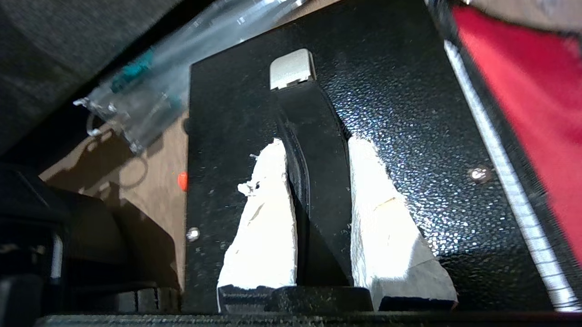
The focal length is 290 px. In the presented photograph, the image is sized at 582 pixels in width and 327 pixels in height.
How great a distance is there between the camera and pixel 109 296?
1.133 ft

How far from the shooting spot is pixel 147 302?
0.371 m
